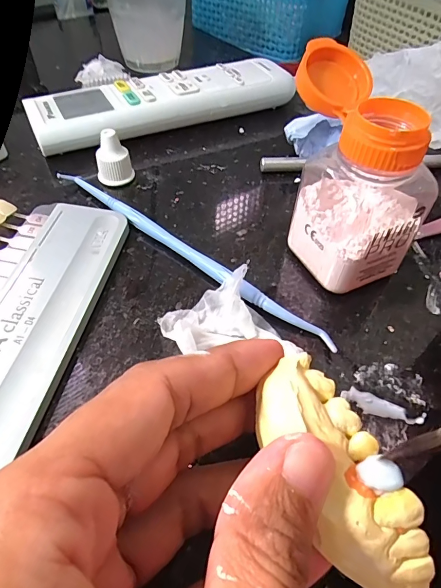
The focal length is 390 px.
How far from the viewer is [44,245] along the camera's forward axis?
174 mm

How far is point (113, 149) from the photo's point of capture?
0.204m

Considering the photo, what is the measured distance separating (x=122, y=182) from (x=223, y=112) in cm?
9.1

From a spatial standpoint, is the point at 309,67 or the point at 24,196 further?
the point at 24,196

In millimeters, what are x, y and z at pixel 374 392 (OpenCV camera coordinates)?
(56, 36, 142)

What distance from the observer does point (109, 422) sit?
76mm

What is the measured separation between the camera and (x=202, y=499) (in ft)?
0.339

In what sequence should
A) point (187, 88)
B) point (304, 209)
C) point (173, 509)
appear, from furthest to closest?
1. point (187, 88)
2. point (304, 209)
3. point (173, 509)

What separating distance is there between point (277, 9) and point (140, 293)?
0.331 metres

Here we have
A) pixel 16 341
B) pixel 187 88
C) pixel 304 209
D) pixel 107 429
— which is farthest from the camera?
pixel 187 88

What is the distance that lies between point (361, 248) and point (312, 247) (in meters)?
0.022

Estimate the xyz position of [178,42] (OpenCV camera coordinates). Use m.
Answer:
(-0.034, -0.205, 0.316)

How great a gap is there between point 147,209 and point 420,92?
192mm

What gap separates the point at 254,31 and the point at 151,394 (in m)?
0.407

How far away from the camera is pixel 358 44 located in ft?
1.018

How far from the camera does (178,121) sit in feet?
0.816

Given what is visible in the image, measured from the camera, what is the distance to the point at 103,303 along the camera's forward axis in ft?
0.537

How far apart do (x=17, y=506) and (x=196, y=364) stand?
4.7cm

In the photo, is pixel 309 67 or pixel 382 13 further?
pixel 382 13

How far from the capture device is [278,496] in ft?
0.259

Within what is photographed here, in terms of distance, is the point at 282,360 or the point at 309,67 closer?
the point at 282,360

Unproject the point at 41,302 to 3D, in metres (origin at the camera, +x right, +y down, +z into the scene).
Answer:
(-0.072, 0.003, 0.155)

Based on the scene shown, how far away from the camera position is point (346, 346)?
6.05 inches
